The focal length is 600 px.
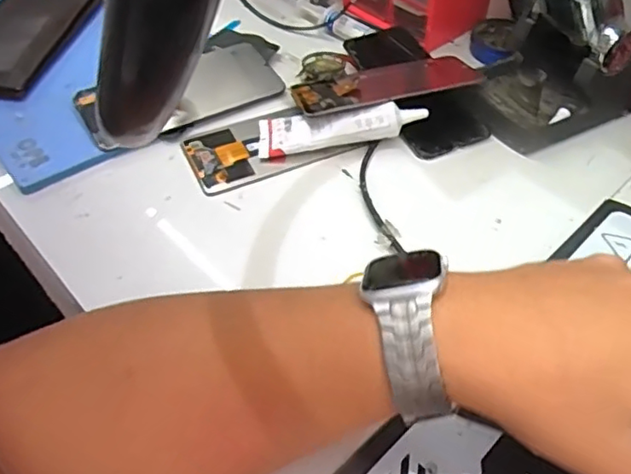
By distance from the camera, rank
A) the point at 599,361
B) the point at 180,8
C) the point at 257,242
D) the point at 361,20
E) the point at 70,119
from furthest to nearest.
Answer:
1. the point at 361,20
2. the point at 70,119
3. the point at 257,242
4. the point at 599,361
5. the point at 180,8

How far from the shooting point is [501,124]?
493 mm

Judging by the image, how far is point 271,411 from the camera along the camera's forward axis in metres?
0.276

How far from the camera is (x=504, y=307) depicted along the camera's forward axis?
0.264 m

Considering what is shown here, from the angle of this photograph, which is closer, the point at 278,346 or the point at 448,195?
the point at 278,346

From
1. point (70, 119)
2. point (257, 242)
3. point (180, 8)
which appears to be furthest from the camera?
point (70, 119)

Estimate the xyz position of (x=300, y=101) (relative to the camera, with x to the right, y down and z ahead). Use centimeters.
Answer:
(-1.2, -11.3, 49.3)

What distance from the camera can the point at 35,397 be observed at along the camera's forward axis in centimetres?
29.5

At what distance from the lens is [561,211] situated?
45.0 cm

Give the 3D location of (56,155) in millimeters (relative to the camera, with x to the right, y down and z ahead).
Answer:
(-202, -66, 490)

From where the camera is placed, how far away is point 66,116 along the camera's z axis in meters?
0.499

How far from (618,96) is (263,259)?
0.329 meters

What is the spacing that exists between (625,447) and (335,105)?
32.4 centimetres

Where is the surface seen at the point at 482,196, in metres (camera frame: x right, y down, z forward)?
(0.131, -0.032, 0.462)

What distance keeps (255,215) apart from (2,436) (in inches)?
8.44

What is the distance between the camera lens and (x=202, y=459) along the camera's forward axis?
295 millimetres

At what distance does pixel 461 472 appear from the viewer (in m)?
0.326

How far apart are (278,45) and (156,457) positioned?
420 millimetres

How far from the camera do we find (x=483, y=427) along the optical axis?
1.121 feet

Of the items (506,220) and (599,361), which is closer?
(599,361)

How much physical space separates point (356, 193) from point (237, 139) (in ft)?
0.376

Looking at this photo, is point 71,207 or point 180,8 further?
point 71,207

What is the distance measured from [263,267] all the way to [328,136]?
0.124 metres
